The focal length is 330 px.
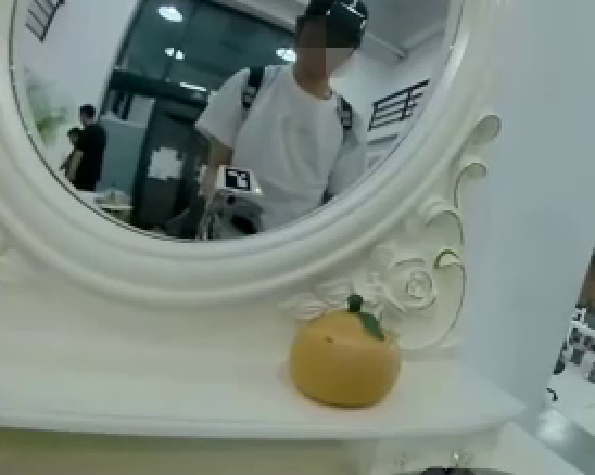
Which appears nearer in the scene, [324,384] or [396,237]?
[324,384]

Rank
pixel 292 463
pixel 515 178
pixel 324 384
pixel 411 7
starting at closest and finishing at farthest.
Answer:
pixel 324 384 → pixel 292 463 → pixel 411 7 → pixel 515 178

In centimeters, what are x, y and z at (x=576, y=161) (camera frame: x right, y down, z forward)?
(46.0, -16.2, 43.6)

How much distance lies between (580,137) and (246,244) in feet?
1.857

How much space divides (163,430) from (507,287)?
476mm

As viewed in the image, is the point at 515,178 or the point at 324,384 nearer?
the point at 324,384

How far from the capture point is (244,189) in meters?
0.348

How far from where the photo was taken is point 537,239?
0.436 metres

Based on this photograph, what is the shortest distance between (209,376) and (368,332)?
0.137 m

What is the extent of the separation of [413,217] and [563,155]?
34.3 centimetres

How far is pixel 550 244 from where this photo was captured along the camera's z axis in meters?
0.443

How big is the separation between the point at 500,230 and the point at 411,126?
218 millimetres

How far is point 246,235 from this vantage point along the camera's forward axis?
1.064 ft

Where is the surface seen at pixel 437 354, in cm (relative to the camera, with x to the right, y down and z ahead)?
(17.1, 14.9, 37.3)

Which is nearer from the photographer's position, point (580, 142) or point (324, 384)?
point (324, 384)

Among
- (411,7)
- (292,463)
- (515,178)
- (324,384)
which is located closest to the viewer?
(324,384)

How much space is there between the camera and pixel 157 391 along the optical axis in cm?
24.0

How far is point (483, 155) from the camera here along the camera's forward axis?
0.351 metres

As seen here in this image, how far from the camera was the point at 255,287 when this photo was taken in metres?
0.312

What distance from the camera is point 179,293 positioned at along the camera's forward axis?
30.2 cm

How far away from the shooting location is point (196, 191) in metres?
0.342

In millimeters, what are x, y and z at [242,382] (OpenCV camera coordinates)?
(-52, 117, 270)

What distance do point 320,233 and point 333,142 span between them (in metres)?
0.107
